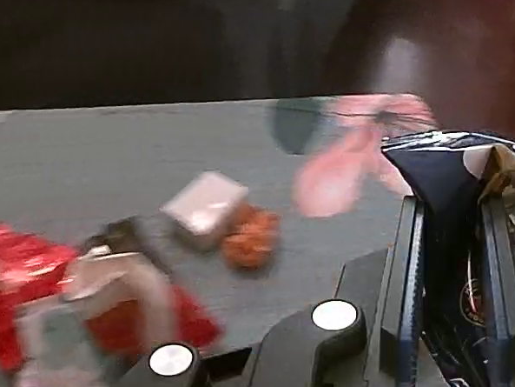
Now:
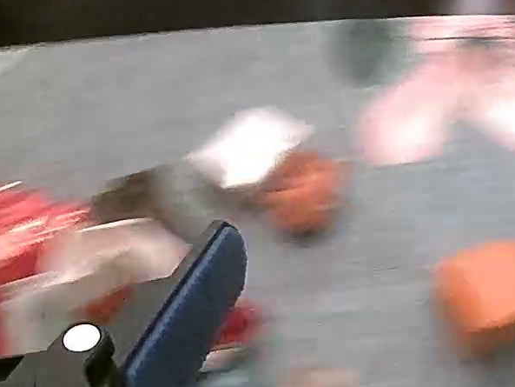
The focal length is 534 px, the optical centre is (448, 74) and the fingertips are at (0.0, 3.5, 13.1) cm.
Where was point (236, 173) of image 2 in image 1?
[197, 222]
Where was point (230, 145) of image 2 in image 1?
[190, 201]
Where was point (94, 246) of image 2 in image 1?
[102, 271]
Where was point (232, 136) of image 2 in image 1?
[191, 194]
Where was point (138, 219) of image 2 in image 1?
[133, 252]
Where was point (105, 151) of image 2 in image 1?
[82, 204]
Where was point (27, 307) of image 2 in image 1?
[40, 321]
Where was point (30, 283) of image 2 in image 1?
[45, 303]
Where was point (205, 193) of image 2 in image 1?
[177, 237]
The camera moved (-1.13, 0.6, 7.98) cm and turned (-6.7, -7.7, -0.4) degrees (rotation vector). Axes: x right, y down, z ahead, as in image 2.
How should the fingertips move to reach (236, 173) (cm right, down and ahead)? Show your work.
Match in image 1: (197, 222)
Lens distortion: too large to triangulate
Estimated depth ~ 24.7 cm
Right of the camera ~ -10.5 cm
Down from the camera ~ 4.9 cm
From the fingertips = (right, down, depth) - fingertips = (-10.5, 4.9, 24.7) - (0.0, 3.5, 13.1) = (-10.5, 1.4, 11.6) cm
Would the fingertips close on that exact spot? no
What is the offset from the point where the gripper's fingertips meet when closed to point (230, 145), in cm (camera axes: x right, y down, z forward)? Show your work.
Match in image 1: (190, 201)
Lens distortion: too large to triangulate
Estimated depth ~ 26.0 cm
Right of the camera ~ -11.4 cm
Down from the camera ~ 3.7 cm
From the fingertips = (right, down, depth) - fingertips = (-11.4, 3.7, 26.0) - (0.0, 3.5, 13.1) = (-11.4, 0.2, 12.9) cm
Would the fingertips close on that exact spot? no
